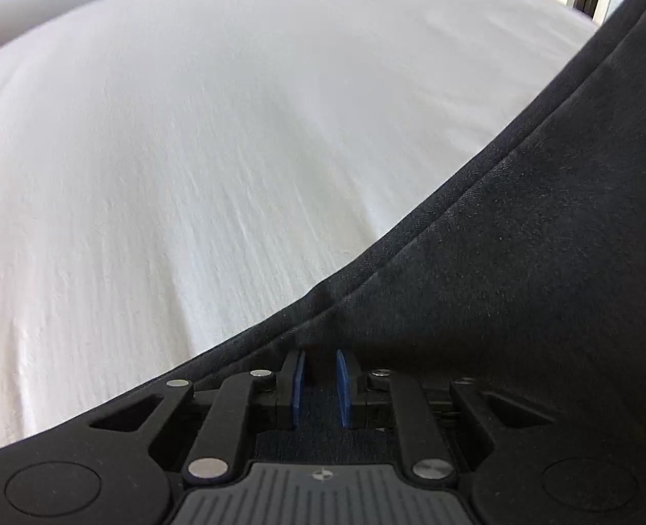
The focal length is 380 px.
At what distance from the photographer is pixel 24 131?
0.262 m

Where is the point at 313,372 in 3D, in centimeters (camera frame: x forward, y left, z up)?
(13.9, 0.3, -4.1)

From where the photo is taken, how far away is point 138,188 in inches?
8.21

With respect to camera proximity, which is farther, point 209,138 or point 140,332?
point 209,138

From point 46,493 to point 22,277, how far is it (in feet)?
0.618

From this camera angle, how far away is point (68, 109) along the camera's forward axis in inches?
10.70

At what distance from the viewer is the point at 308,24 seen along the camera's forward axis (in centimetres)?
33.4

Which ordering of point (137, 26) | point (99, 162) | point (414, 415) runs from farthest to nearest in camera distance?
point (137, 26) → point (99, 162) → point (414, 415)

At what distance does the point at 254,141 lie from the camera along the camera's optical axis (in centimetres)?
22.7

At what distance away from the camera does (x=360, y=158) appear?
0.711 ft

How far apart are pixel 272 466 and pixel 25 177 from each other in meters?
0.294

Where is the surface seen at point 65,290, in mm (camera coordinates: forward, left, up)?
(170, 138, -15)

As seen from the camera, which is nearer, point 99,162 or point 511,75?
point 99,162

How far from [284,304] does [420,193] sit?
0.096m

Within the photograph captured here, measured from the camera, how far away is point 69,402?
138mm

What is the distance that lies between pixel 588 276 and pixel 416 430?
94 mm

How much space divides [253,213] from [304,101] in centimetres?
10.6

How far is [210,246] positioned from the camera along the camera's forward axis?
0.603ft

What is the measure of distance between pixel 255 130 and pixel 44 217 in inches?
6.01

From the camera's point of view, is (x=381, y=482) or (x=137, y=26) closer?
(x=381, y=482)

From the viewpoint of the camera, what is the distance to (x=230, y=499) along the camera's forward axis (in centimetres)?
5.2

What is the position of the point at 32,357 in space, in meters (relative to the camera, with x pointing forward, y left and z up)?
(0.149, 0.148, -0.048)

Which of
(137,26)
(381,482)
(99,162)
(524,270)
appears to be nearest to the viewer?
(381,482)
